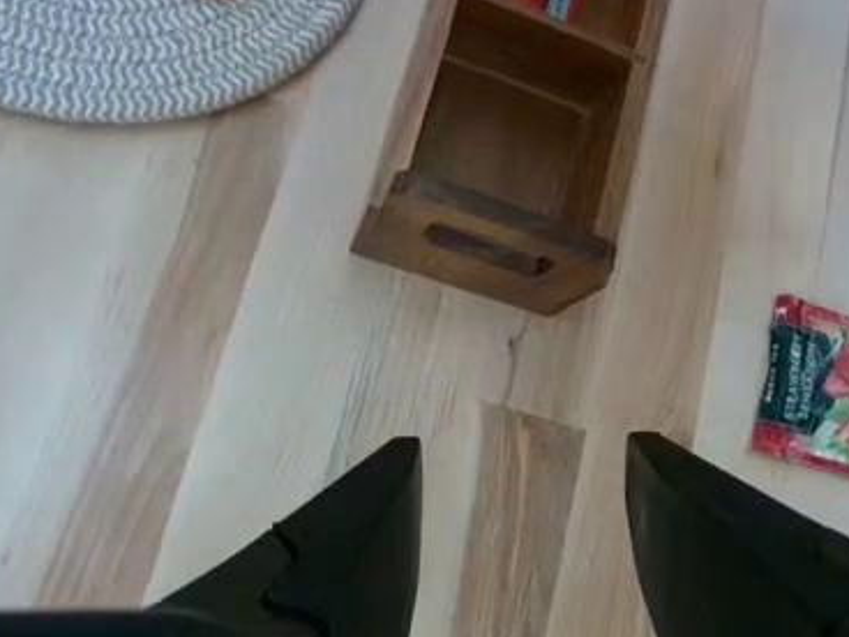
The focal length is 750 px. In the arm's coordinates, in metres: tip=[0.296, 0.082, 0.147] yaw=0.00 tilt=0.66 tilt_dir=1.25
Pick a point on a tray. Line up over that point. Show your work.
Tray: at (515, 151)
Where the gripper would land: (386, 518)
Gap right in the image ~ 0.044 m
Gap up in the image ~ 0.135 m
Image right, in the arm's axes = (cos(yaw), sin(yaw)) = (cos(0.00), sin(0.00)) = (1.000, 0.000)
Image up, in the arm's axes = (-sin(yaw), cos(yaw)) = (0.000, 1.000)
Move = gap right * image right + gap up * image up = 0.044 * (1.000, 0.000) + 0.135 * (0.000, 1.000) = (0.044, 0.135) m
New position = tip + move = (0.296, 0.082) + (0.044, 0.135) = (0.340, 0.217) m
Length of the move = sqrt(0.044**2 + 0.135**2) = 0.142 m
Already lined up (within 0.02 m)? 0.142 >= 0.02, so no
